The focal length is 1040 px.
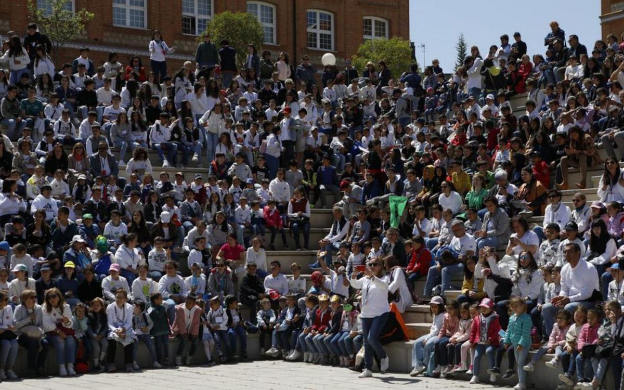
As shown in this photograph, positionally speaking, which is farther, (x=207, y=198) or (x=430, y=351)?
(x=207, y=198)

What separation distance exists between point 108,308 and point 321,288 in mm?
4250

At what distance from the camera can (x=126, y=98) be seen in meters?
27.6

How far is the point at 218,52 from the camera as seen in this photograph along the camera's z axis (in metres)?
36.2

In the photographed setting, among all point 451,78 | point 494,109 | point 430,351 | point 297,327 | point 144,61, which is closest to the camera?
point 430,351

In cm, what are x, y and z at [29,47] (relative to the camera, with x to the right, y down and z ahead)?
(-769, -402, 2823)

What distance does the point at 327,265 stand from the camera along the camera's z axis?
2188cm

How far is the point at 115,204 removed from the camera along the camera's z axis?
21828 millimetres

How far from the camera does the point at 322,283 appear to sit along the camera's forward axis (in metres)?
20.5

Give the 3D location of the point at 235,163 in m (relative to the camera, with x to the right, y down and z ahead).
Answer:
(-1.84, -0.75, 24.84)

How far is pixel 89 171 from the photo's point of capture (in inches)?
918

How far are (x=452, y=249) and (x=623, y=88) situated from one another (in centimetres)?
791

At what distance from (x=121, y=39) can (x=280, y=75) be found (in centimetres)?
1569

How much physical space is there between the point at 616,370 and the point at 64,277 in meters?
10.1

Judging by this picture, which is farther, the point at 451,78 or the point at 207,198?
the point at 451,78

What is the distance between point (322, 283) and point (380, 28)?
37447 mm

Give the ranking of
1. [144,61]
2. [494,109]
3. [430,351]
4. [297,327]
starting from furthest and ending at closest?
[144,61]
[494,109]
[297,327]
[430,351]

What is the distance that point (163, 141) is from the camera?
2581 centimetres

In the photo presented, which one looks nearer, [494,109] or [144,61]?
[494,109]

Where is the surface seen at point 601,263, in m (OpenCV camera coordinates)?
(4.58, 1.08, 16.34)

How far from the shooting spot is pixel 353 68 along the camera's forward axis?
3531 cm

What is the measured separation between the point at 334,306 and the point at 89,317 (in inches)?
176

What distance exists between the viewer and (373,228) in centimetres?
2178
